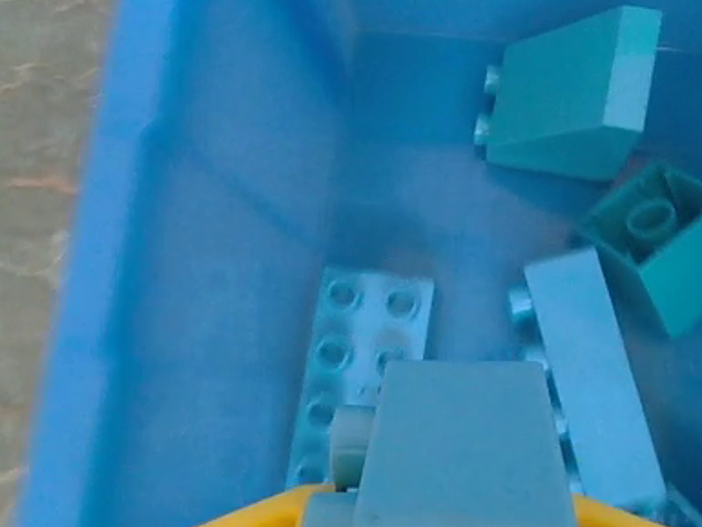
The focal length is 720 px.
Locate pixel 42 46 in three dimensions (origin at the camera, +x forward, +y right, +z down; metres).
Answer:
(0.259, -0.106, -0.075)

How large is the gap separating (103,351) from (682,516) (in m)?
0.139

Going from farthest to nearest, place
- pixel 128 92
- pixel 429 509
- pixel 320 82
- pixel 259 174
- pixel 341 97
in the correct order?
1. pixel 341 97
2. pixel 320 82
3. pixel 259 174
4. pixel 128 92
5. pixel 429 509

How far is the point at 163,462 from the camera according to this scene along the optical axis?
0.426ft

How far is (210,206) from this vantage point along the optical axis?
5.58 inches

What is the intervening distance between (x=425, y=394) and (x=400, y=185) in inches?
5.78

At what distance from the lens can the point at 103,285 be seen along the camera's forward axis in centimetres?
11.5

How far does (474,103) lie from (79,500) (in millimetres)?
155

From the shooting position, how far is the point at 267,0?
0.157m

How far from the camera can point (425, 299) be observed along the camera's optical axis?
0.641 feet

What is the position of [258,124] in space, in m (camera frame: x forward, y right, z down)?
(0.160, -0.020, -0.030)

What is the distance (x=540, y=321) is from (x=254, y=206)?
2.94 inches

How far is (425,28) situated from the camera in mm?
215

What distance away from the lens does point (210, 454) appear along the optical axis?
0.487ft

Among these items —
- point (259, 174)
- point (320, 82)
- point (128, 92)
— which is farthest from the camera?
point (320, 82)

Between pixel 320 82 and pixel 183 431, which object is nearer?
pixel 183 431

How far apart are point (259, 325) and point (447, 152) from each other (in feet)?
0.275

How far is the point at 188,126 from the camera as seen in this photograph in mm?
131

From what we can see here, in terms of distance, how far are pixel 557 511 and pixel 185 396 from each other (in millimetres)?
92

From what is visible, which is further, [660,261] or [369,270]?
[369,270]

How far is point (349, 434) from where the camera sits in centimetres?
7.9

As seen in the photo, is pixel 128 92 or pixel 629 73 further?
pixel 629 73

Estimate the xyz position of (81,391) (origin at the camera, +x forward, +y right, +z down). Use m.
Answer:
(0.113, -0.040, 0.019)
